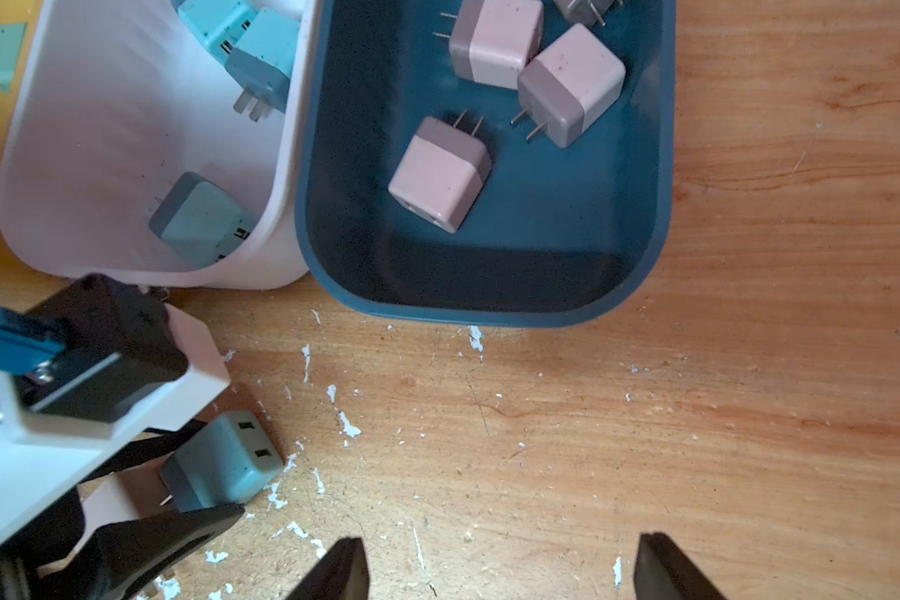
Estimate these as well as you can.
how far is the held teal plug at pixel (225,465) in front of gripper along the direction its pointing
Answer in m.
about 0.098 metres
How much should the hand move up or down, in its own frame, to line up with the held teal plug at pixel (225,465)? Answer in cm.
down 7.0 centimetres
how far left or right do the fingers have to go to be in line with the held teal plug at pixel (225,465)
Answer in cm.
left 14.6 centimetres
